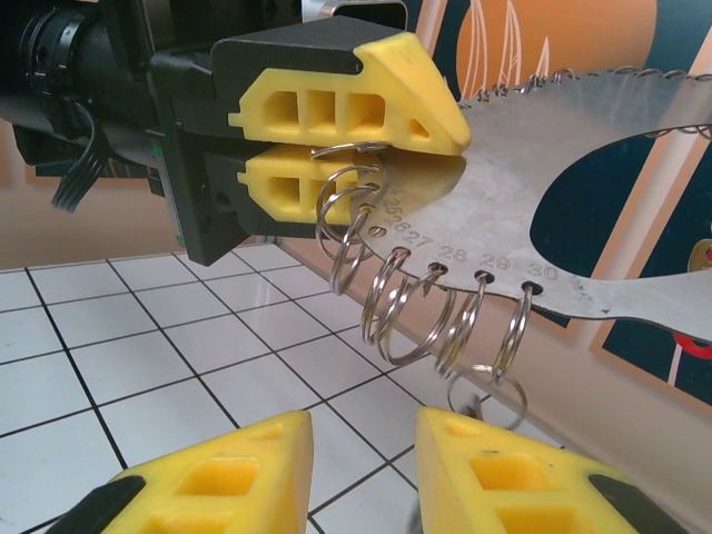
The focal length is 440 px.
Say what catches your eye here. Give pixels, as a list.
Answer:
- keyring (447, 347)
- dangling small rings (389, 317)

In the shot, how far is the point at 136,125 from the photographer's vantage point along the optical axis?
142mm

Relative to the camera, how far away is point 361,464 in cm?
41.6

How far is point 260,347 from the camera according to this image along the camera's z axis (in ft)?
1.796

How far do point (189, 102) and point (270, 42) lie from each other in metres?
0.029

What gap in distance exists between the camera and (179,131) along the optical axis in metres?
0.128

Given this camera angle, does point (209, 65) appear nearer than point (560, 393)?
Yes

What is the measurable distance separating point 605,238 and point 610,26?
0.223 meters

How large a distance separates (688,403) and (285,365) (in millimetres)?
435

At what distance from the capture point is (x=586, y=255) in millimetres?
503

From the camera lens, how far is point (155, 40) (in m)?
0.123

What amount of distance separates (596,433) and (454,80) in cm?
48.1

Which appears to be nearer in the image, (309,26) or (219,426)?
(309,26)

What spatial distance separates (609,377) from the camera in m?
0.499

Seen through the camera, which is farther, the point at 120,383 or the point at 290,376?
the point at 290,376

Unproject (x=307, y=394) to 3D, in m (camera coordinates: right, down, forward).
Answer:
(-0.054, 0.137, 0.489)

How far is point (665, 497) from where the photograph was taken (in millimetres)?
460

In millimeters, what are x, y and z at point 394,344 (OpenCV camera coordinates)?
(55, 103, 625)
